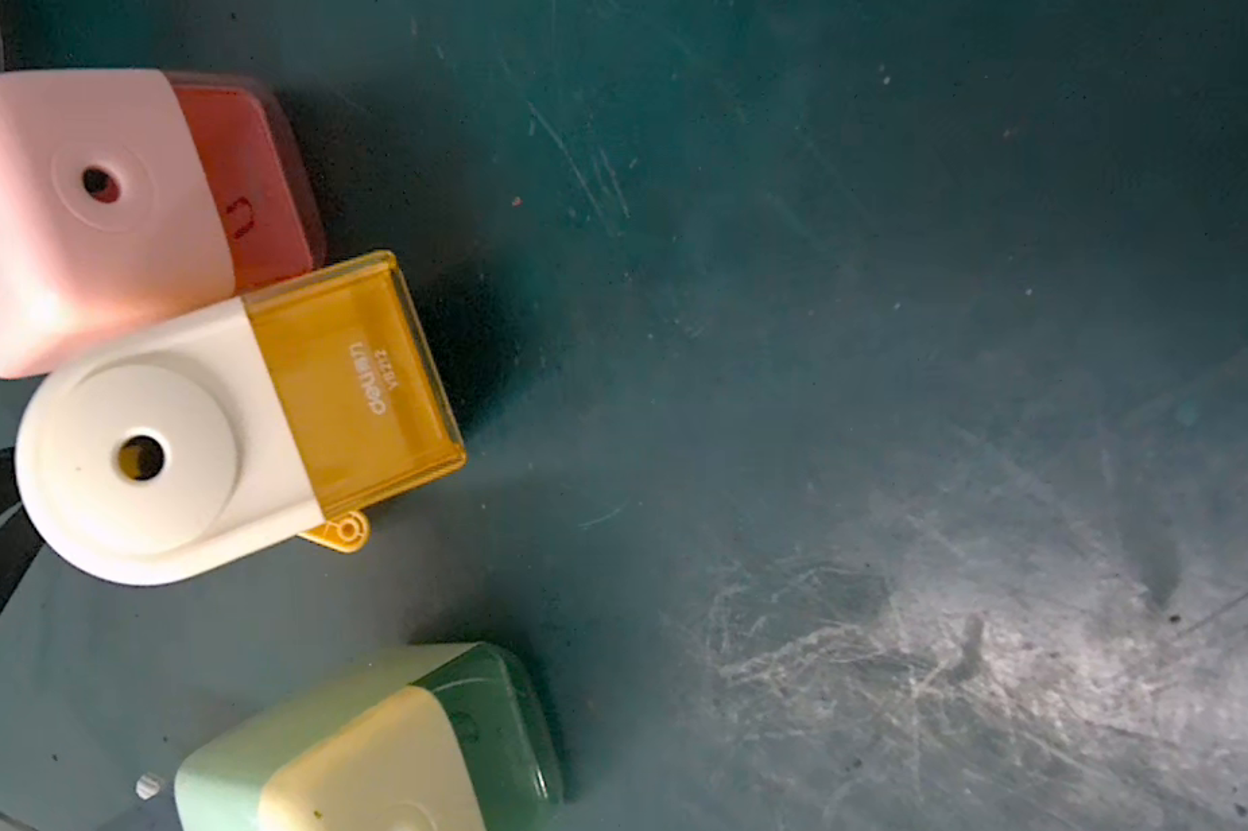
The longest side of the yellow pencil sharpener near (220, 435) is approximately 8 cm.
